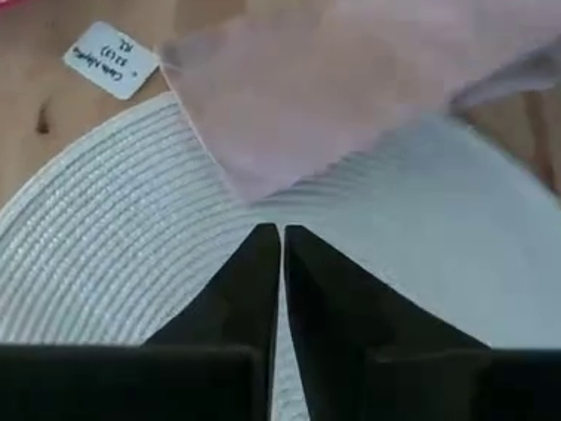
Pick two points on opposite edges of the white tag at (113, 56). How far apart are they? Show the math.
Physical size ~ 3.5 cm
Edges: (95, 84), (127, 36)
Apparent size = sqrt((127 - 95)**2 + (84 - 36)**2) = 58 px
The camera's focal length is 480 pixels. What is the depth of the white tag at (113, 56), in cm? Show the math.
Distance = focal length * physical size / apparent size = 480 * 3.5 / 58 = 29.0 cm
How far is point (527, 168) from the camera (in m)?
0.265
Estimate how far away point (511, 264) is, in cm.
24.6
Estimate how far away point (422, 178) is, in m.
0.259
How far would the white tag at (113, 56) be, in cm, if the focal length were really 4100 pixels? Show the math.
Distance = focal length * physical size / apparent size = 4100 * 3.5 / 58 = 247.4 cm
